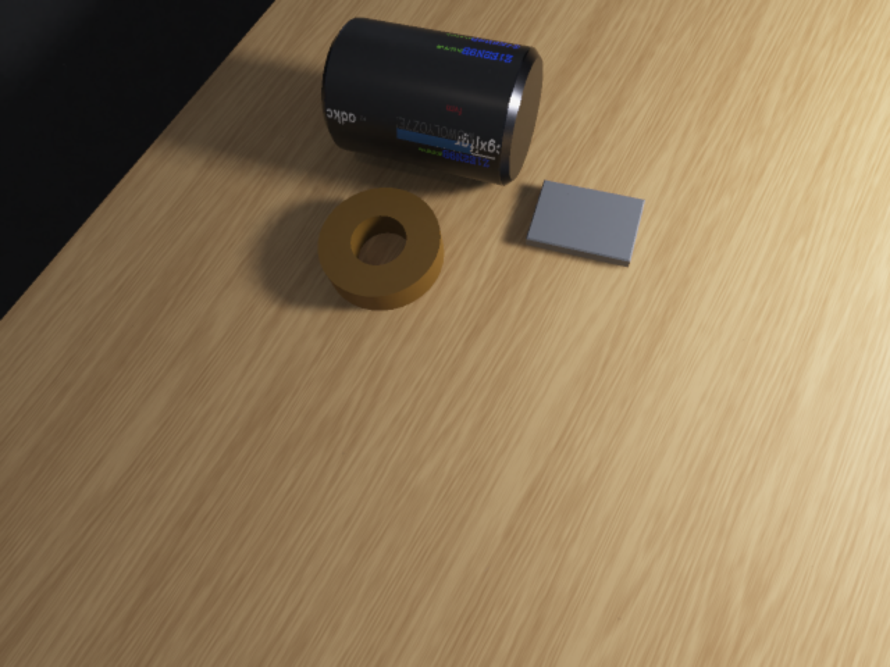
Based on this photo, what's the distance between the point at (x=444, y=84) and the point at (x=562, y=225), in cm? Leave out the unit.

10

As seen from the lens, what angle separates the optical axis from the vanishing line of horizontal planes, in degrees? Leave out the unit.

68

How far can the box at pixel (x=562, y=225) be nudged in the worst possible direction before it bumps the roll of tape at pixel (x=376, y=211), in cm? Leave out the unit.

5

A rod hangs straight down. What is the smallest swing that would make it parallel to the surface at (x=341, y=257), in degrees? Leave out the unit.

90

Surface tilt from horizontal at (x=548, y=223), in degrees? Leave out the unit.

0

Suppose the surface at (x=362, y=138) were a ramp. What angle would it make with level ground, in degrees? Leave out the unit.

86

